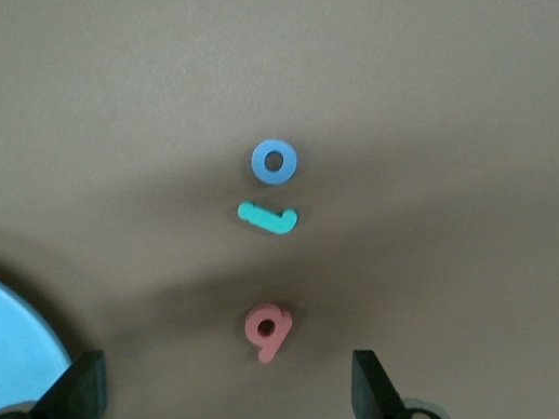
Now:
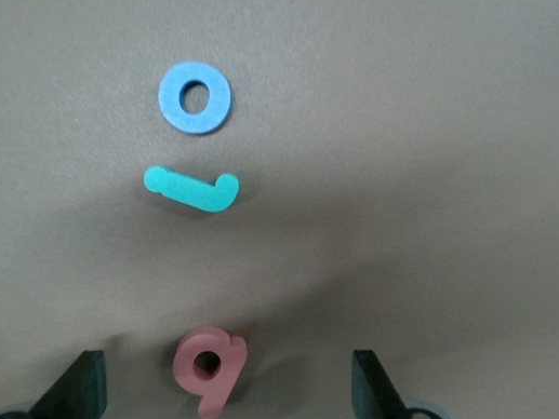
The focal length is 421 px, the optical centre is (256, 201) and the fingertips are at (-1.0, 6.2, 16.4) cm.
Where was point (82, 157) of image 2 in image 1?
[198, 192]
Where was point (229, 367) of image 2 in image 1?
[280, 330]
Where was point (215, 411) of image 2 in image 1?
[269, 357]
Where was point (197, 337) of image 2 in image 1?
[261, 310]
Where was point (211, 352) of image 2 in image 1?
[269, 320]
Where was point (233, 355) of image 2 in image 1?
[283, 323]
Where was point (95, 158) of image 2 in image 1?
[206, 194]
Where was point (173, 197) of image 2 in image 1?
[255, 223]
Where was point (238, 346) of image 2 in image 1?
[287, 317]
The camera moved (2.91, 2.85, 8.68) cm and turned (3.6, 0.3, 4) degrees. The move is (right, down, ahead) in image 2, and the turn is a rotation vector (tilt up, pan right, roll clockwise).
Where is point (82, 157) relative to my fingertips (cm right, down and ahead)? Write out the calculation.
Same point in image 1: (198, 192)
Lens distortion: small
With the camera's turn undone = (198, 192) rotated by (-3.6, -0.3, -4) degrees = (196, 223)
Parallax in x = 196 − 82 = 114 px
Pixels from centre = 196 − 256 = -60 px
Depth = (focal length × move right − pixels from centre × move ahead) / parallax = (421 × 2.91 − (-60) × 8.68) / 114 = (1225.11 − (-520.8)) / 114 = 1745.91 / 114 = 15.3 cm
Right of the camera = (x − centre x) × depth / focal length = (82 − 256) × 15.3 / 421 = -6.3 cm
Down from the camera = (y − centre y) × depth / focal length = (157 − 201) × 15.3 / 421 = -1.6 cm
From the fingertips = (right, down, depth) − fingertips = (-6.3, -1.6, 15.3) − (-1.0, 6.2, 16.4) = (-5.3, -7.8, -1.1) cm
Between the fingers? no
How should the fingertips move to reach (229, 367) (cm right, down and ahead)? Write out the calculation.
Same point in image 1: (280, 330)
Lens distortion: small
With the camera's turn undone = (280, 330) rotated by (-3.6, -0.3, -4) degrees = (288, 357)
Parallax in x = 288 − 229 = 59 px
Pixels from centre = 288 − 256 = 32 px
Depth = (focal length × move right − pixels from centre × move ahead) / parallax = (421 × 2.91 − 32 × 8.68) / 59 = (1225.11 − 277.76) / 59 = 947.35 / 59 = 16.1 cm
Right of the camera = (x − centre x) × depth / focal length = (229 − 256) × 16.1 / 421 = -1.0 cm
Down from the camera = (y − centre y) × depth / focal length = (367 − 201) × 16.1 / 421 = 6.3 cm
From the fingertips = (right, down, depth) − fingertips = (-1.0, 6.3, 16.1) − (-1.0, 6.2, 16.4) = (0.0, 0.1, -0.3) cm
Between the fingers? yes
